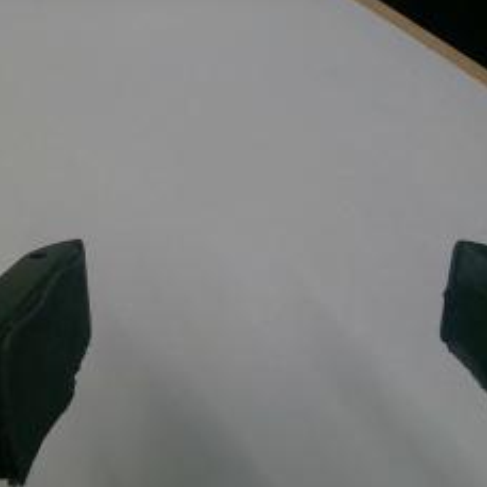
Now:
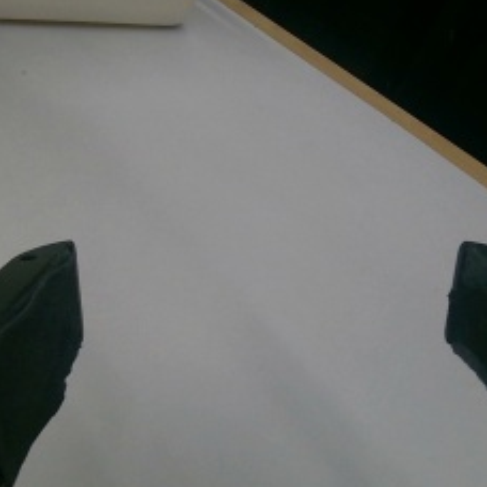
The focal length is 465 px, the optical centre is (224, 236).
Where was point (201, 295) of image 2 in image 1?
[212, 238]
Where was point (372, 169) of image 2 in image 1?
[407, 100]
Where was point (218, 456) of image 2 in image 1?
[232, 422]
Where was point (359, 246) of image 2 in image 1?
[394, 183]
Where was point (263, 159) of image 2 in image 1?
[282, 87]
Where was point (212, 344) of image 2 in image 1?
[224, 293]
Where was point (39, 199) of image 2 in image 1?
[22, 130]
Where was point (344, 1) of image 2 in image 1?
out of view
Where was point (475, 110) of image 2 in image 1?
out of view
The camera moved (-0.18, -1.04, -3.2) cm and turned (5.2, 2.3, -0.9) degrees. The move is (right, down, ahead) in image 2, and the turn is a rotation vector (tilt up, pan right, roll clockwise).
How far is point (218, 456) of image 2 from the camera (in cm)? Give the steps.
Match in image 1: (232, 422)
Lens distortion: small
With the camera's turn undone = (232, 422) rotated by (-5.2, -2.3, 0.9) degrees = (210, 473)
Parallax in y = 473 - 456 = 17 px
Pixels from centre = 473 - 236 = 237 px
Depth = (focal length * move down - pixels from centre * move ahead) / parallax = (465 * (-1.04) - 237 * (-3.2)) / 17 = (-483.6 - (-758.4)) / 17 = 274.8 / 17 = 16.2 cm
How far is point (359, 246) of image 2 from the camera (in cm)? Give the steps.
Match in image 1: (394, 183)
Lens distortion: small
With the camera's turn undone = (394, 183) rotated by (-5.2, -2.3, 0.9) degrees = (373, 228)
Parallax in y = 228 - 246 = -18 px
Pixels from centre = 228 - 236 = -8 px
Depth = (focal length * move down - pixels from centre * move ahead) / parallax = (465 * (-1.04) - (-8) * (-3.2)) / (-18) = (-483.6 - 25.6) / (-18) = -509.2 / (-18) = 28.3 cm
